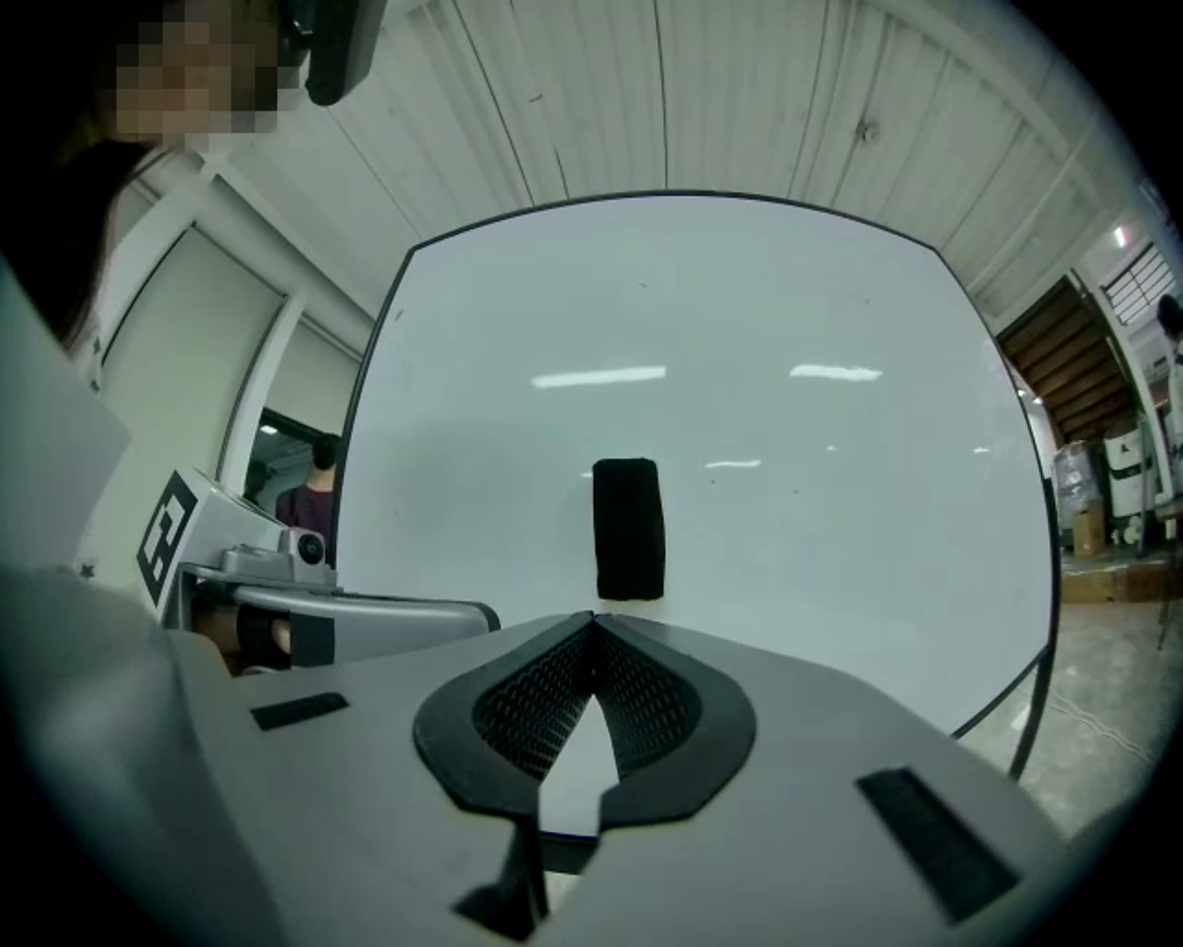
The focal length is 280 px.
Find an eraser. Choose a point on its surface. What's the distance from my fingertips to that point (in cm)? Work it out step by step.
Where the fingertips would meet: pixel (576, 602), depth ~ 10.7 cm
Eraser: pixel (629, 529), depth ~ 24.3 cm
Ahead = object depth - fingertip depth = 24.3 - 10.7 = 13.6 cm
Right of the fingertips ~ 3.9 cm
Down from the fingertips ~ -0.1 cm
Distance = sqrt(ahead**2 + right**2 + down**2) = sqrt(13.6**2 + 3.9**2 + (-0.1)**2) = 14.1 cm
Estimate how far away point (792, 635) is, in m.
0.20
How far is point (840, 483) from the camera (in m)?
0.22
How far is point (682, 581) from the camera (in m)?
0.23
